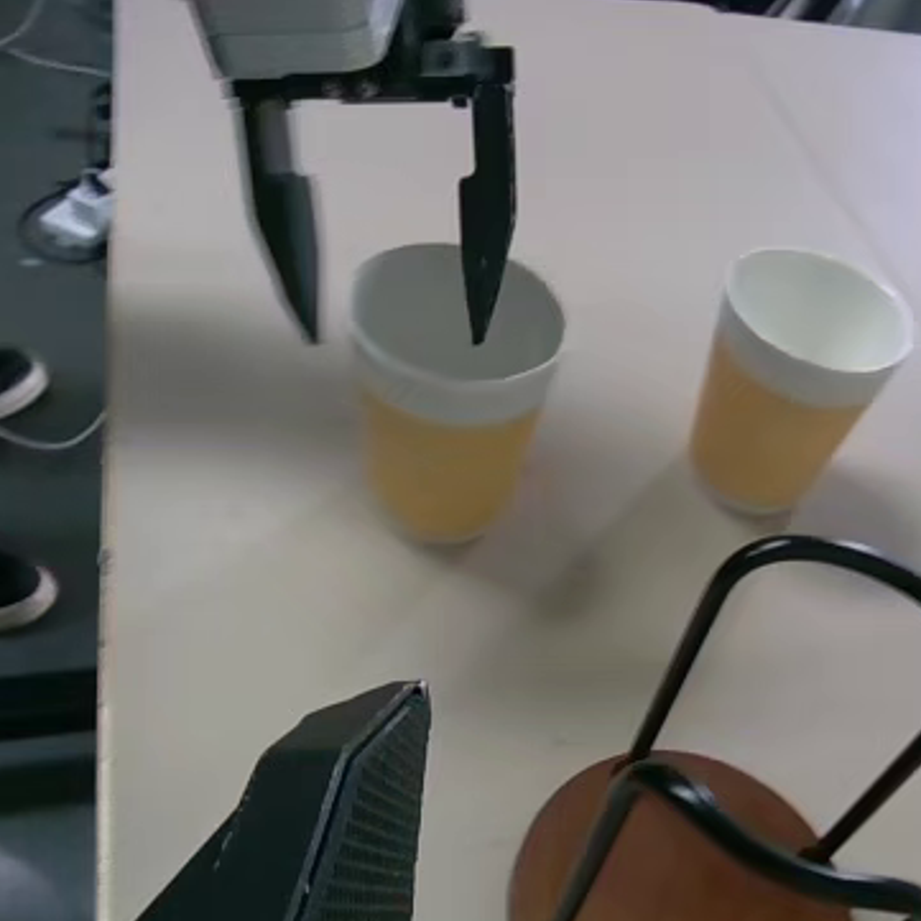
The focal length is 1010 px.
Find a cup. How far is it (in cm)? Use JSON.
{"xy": [452, 404], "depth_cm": 31.5}
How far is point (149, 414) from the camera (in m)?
0.39
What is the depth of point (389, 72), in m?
0.29
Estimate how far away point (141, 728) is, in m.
0.31
